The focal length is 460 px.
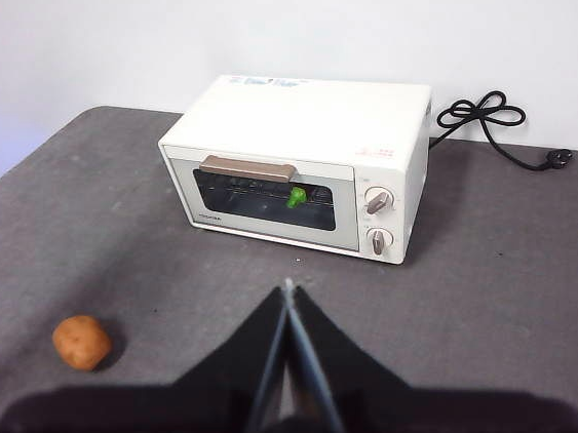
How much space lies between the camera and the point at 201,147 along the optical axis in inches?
25.65

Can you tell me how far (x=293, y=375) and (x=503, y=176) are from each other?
80.8cm

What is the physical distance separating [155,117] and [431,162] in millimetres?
668

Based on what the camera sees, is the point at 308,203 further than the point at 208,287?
No

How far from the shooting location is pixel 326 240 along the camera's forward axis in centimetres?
69.9

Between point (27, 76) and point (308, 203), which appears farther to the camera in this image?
point (27, 76)

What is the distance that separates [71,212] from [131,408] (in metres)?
0.94

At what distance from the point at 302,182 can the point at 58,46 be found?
2.781ft

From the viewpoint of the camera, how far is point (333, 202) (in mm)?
636

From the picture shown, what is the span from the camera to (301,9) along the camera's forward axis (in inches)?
33.39

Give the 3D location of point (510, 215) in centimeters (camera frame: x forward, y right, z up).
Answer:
(75.2, 35.9, 0.1)

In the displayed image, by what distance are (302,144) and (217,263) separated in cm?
25.9

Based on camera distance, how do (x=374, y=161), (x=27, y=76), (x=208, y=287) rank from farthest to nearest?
(x=27, y=76) → (x=208, y=287) → (x=374, y=161)

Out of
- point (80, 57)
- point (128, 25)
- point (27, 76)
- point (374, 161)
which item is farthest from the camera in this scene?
point (27, 76)

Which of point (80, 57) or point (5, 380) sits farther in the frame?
point (80, 57)

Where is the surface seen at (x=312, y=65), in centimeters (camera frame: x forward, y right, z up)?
(91.8, 4.7, 30.2)

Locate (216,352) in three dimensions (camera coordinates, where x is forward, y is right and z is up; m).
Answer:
(0.091, -0.014, -0.027)

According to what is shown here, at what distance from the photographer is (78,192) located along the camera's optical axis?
3.116ft

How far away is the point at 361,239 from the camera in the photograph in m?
0.67

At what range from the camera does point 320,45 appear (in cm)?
88.4

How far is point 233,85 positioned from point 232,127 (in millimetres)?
128

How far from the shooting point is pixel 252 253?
2.500 ft

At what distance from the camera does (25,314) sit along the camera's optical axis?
0.73 metres
